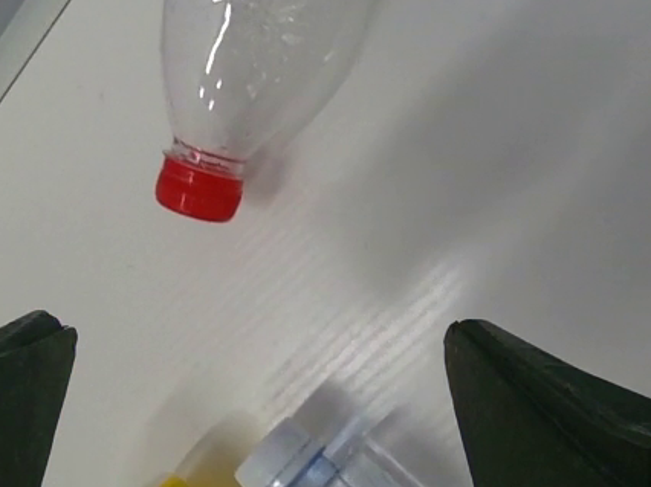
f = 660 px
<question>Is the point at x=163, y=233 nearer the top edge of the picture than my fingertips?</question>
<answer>yes</answer>
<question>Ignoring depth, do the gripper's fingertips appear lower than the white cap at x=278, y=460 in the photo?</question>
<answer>no</answer>
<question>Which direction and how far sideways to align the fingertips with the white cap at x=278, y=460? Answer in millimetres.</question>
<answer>7 mm right</answer>
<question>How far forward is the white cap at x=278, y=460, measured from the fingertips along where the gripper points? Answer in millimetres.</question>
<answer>16 mm</answer>
